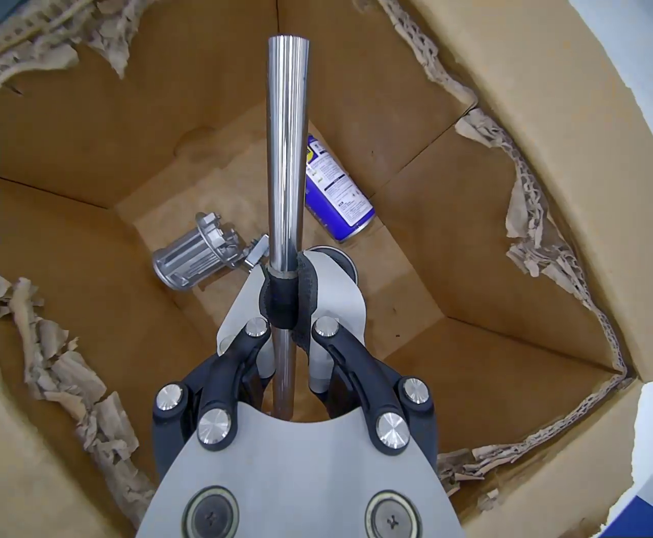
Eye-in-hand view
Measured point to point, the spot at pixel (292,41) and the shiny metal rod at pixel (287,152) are 3.6 cm apart.
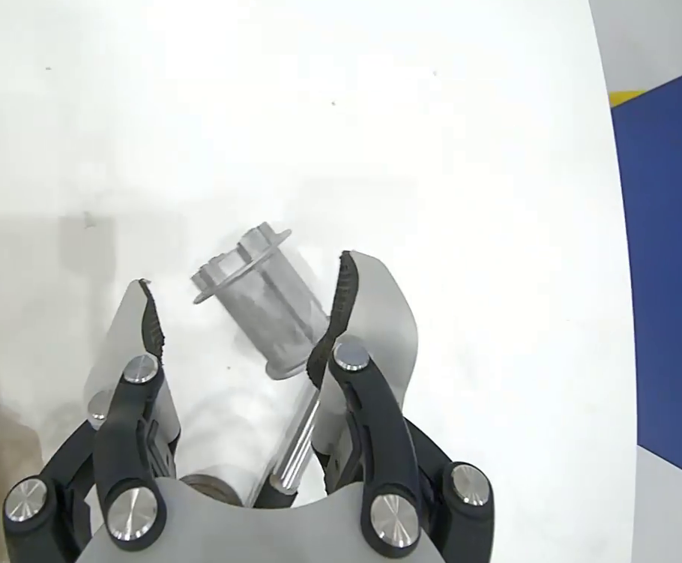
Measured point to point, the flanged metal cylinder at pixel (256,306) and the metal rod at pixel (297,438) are 8.7 cm apart.
